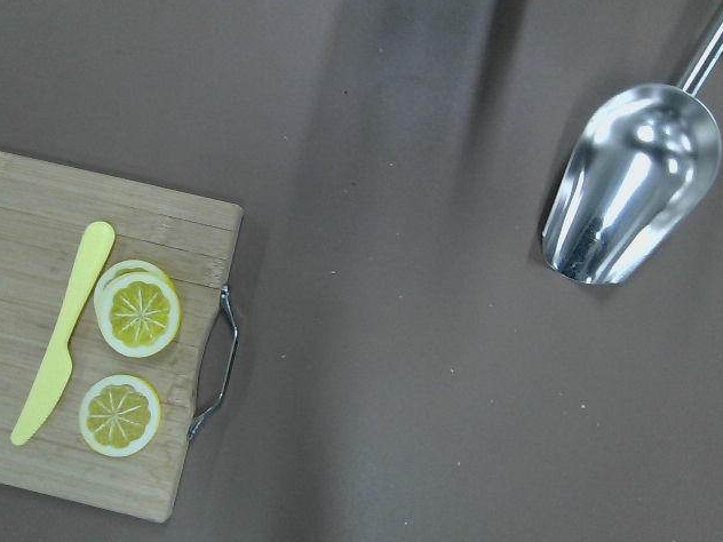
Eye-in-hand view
Q: the depth at pixel (x=157, y=253), in m?
A: 0.392 m.
Q: I need to know if pixel (x=332, y=343) is closer than 0.7 m to the camera.
A: Yep.
Q: does pixel (x=281, y=172) exceed 0.9 m in distance from the camera
A: Nope.
Q: At what distance from the camera does pixel (x=262, y=313) appear, in m?
A: 0.396 m.
